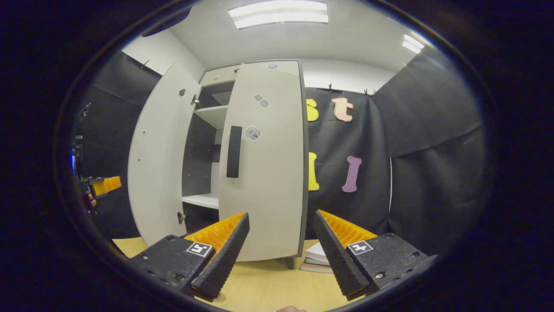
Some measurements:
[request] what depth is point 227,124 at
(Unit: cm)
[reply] 40.6 cm.
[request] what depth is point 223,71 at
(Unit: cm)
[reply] 53.5 cm.
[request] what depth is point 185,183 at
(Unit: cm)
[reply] 52.7 cm.
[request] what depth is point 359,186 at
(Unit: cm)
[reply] 90.1 cm.
